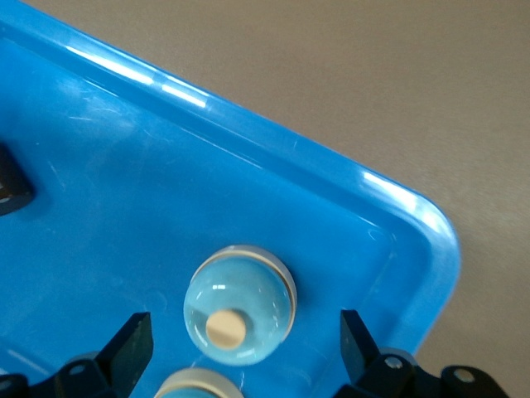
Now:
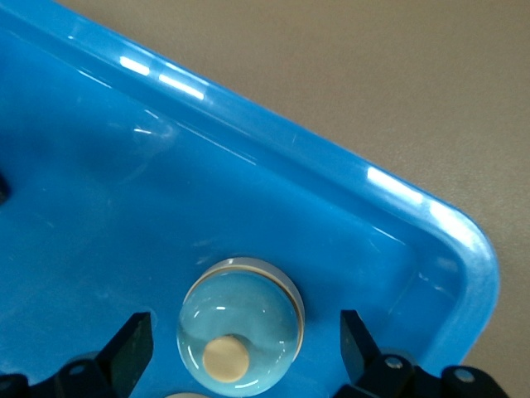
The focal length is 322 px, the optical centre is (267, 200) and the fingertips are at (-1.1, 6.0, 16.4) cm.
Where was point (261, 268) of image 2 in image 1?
[258, 254]
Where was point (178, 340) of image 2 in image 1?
[185, 317]
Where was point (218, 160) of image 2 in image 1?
[218, 160]
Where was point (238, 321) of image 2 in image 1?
[237, 298]
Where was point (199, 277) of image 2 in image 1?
[203, 262]
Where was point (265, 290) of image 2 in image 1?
[261, 273]
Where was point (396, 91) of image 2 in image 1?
[371, 94]
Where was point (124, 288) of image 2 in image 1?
[137, 275]
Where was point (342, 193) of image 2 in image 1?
[327, 186]
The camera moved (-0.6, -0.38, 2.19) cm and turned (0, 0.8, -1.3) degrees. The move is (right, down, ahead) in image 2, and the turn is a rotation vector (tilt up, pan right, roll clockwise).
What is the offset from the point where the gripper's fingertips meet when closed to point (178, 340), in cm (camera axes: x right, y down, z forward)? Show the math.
In image 1: (185, 317)
Lens distortion: small
With the camera's turn undone = (185, 317) rotated by (0, -0.8, 1.3) degrees = (178, 315)
Parallax in y = 315 − 340 = -25 px
Pixels from centre = 315 − 200 = 115 px
Depth = (focal length × move down − pixels from centre × move ahead) ÷ parallax = (322 × (-0.38) − 115 × 2.19) ÷ (-25) = (-122.36 − 251.85) ÷ (-25) = -374.21 ÷ (-25) = 15.0 cm
Right of the camera = (x − centre x) × depth ÷ focal length = (178 − 267) × 15.0 ÷ 322 = -4.1 cm
Down from the camera = (y − centre y) × depth ÷ focal length = (340 − 200) × 15.0 ÷ 322 = 6.5 cm
Offset = (right, down, depth) − fingertips = (-4.1, 6.5, 15.0) − (-1.1, 6.0, 16.4) = (-3.0, 0.5, -1.4) cm
Between the fingers? maybe
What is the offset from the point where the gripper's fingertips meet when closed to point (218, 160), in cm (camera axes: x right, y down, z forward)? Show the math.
In image 1: (218, 160)
Lens distortion: small
With the camera's turn undone = (218, 160) rotated by (0, -0.8, 1.3) degrees = (214, 159)
Parallax in x = 214 − 218 = -4 px, too small to triangulate
Depth by eye ≈ 16.7 cm
Right of the camera = (x − centre x) × depth ÷ focal length = (218 − 267) × 16.7 ÷ 322 = -2.5 cm
Down from the camera = (y − centre y) × depth ÷ focal length = (160 − 200) × 16.7 ÷ 322 = -2.1 cm
Offset = (right, down, depth) − fingertips = (-2.5, -2.1, 16.7) − (-1.1, 6.0, 16.4) = (-1.4, -8.1, 0.3) cm
Between the fingers? no
